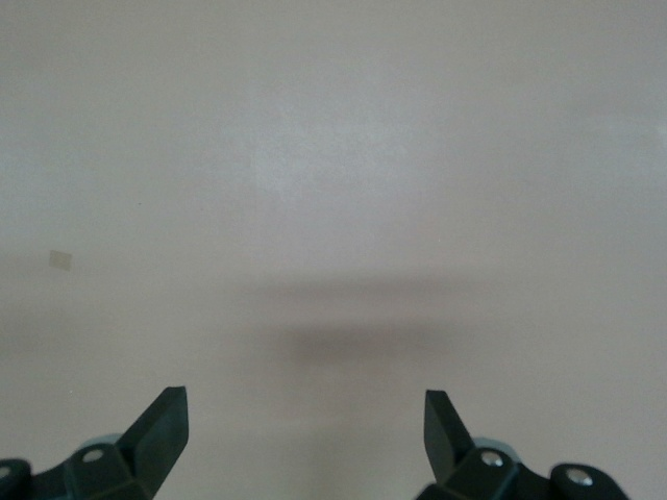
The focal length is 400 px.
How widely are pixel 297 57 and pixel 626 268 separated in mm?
541

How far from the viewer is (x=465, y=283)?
0.564 meters

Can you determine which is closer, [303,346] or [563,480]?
[563,480]

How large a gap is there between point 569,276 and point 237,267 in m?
0.466

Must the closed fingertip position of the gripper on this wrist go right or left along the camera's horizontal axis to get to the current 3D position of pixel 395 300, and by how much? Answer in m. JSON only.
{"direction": "right", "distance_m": 0.094}

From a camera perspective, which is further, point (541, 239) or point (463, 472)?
point (541, 239)

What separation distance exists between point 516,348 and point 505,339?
21 millimetres

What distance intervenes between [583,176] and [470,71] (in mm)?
212

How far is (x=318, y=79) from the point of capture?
538mm

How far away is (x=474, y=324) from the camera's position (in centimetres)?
57.0

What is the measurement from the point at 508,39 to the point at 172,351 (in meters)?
0.631

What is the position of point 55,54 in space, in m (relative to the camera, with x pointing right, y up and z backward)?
(-0.375, 0.264, -0.535)

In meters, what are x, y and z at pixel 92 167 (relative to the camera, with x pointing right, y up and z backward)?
(-0.335, 0.116, -0.549)

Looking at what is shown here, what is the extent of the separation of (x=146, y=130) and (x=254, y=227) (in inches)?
7.73

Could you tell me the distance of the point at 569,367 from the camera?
57.6 cm

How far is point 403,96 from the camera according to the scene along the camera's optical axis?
54.0 centimetres

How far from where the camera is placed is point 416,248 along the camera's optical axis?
56.0 centimetres

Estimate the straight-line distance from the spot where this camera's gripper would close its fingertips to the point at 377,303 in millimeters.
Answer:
409

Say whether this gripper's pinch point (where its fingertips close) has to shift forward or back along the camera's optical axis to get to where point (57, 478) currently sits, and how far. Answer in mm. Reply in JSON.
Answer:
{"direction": "back", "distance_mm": 62}

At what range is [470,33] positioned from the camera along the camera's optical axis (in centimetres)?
53.1

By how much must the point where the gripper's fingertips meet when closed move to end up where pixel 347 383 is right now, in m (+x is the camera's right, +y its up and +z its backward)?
(0.027, -0.130, -0.415)

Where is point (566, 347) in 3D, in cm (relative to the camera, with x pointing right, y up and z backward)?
(33.0, -13.7, -57.3)

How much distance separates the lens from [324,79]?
538mm

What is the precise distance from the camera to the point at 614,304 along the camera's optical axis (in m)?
0.567

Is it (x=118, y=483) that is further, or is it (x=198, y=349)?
(x=198, y=349)
